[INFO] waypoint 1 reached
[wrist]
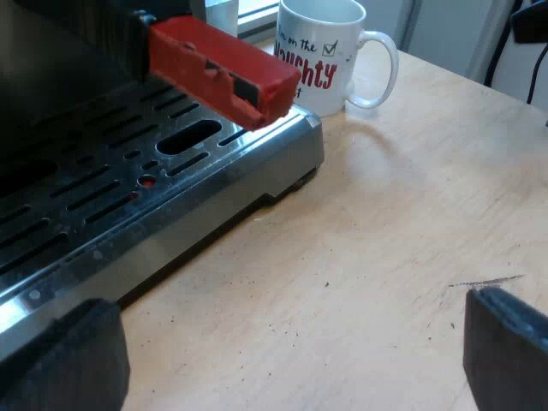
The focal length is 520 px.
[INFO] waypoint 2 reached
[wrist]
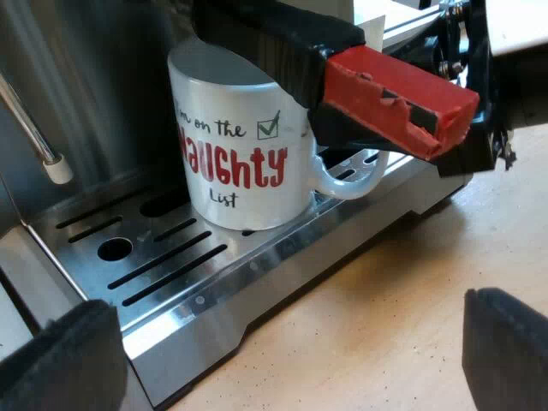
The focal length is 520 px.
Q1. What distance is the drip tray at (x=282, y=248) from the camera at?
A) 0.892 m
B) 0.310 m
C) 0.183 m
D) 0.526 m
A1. B

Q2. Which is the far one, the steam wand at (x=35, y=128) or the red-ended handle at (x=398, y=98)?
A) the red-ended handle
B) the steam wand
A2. B

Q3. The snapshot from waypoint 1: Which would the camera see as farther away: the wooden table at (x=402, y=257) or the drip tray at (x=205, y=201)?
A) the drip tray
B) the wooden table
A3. B

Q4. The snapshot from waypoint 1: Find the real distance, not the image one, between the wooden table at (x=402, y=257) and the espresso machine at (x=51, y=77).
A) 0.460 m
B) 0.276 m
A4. B

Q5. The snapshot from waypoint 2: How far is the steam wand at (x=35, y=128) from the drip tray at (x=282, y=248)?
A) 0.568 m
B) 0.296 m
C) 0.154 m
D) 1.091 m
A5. C

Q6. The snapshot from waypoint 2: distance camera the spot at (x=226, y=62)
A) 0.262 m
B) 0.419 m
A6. A

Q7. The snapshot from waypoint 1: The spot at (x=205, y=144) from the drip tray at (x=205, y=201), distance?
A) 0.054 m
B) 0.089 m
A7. A

